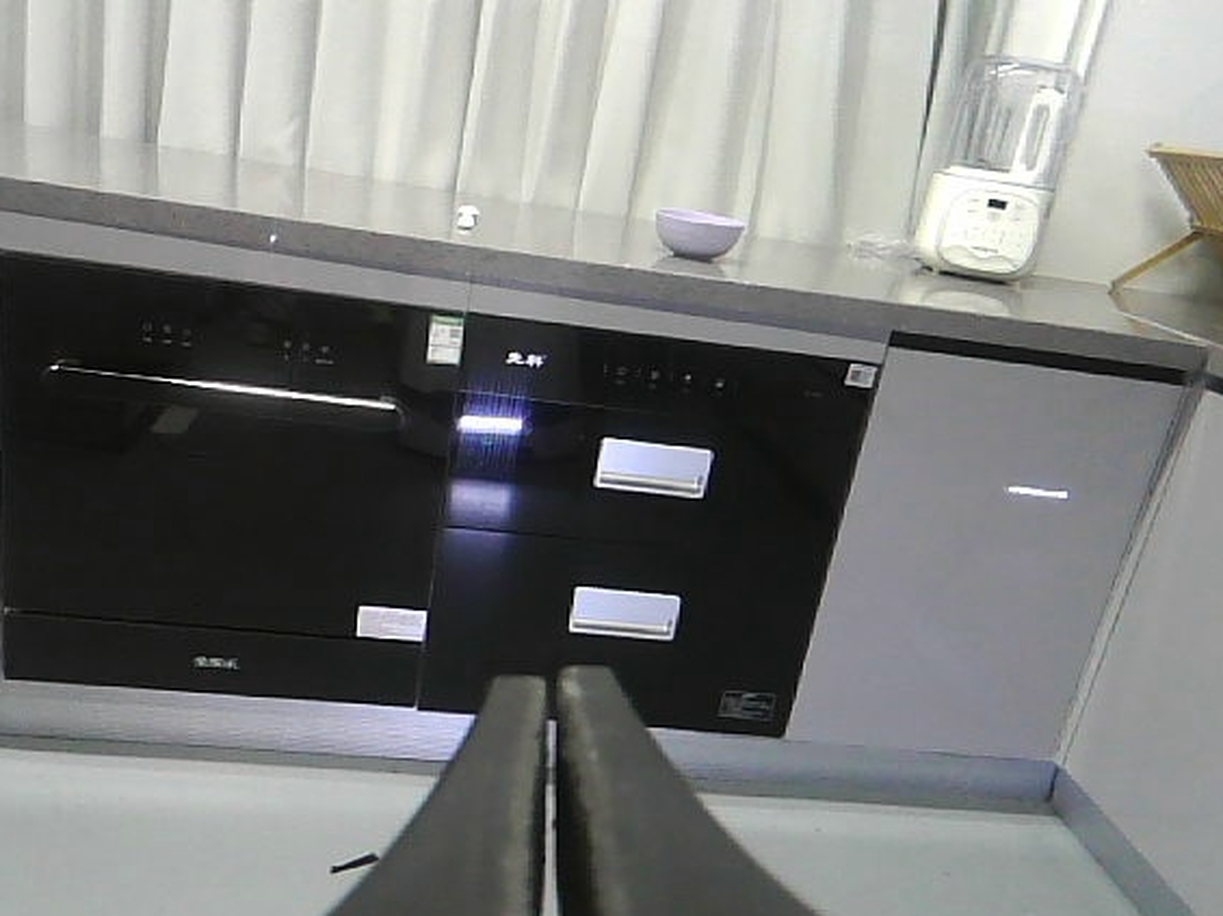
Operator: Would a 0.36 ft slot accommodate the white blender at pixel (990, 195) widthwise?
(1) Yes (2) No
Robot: 2
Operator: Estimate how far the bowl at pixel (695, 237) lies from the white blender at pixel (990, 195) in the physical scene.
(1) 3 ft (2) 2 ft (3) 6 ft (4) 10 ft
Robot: 2
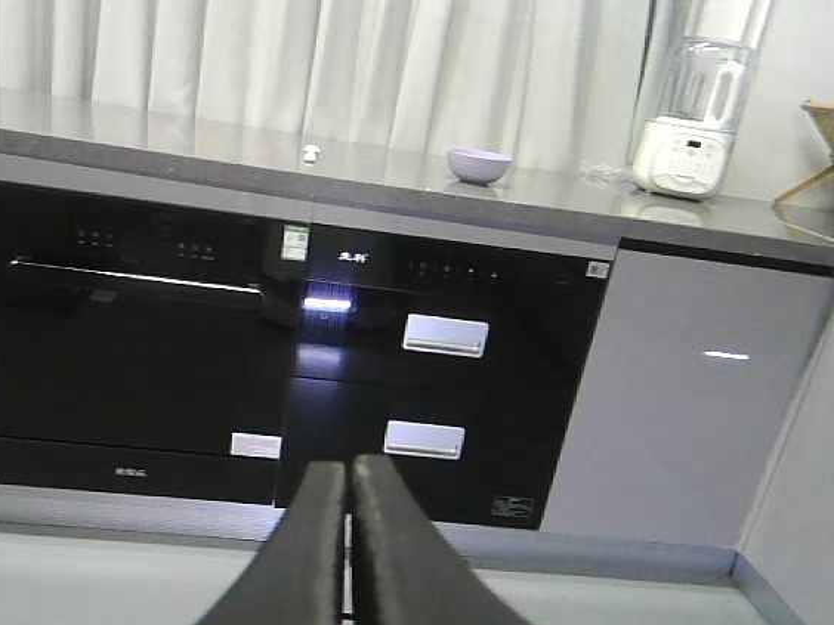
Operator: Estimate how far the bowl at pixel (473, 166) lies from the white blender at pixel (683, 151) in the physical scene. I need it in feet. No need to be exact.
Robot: 2 ft
